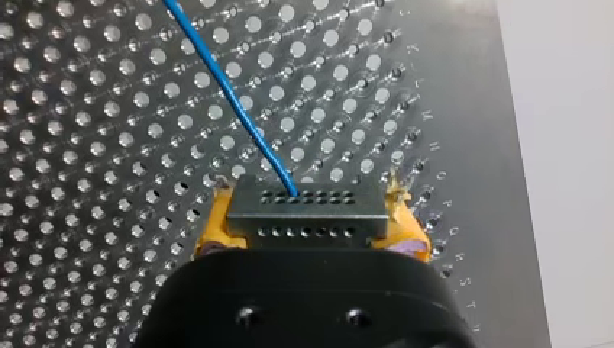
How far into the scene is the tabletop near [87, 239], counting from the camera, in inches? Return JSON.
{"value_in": 11.9}
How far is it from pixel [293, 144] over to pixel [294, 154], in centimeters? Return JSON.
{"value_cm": 0.7}
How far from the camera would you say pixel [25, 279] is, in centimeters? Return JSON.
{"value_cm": 31.4}
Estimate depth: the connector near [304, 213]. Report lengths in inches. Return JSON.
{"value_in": 4.8}
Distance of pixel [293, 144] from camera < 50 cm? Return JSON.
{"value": true}
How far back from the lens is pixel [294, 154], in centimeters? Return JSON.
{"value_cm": 27.8}
